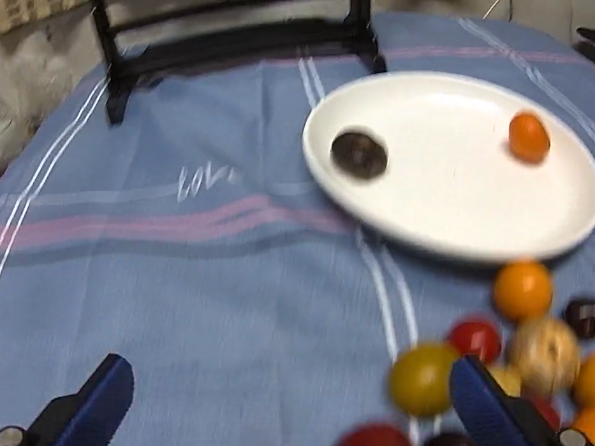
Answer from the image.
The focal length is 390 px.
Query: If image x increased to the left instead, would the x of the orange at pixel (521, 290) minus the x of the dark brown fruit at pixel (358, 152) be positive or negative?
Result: Negative
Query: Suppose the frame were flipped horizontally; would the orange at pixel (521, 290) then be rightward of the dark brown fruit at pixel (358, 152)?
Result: No
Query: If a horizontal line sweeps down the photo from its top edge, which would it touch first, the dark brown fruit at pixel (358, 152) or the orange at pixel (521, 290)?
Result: The dark brown fruit
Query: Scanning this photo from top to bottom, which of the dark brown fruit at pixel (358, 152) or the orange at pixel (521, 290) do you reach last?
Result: The orange
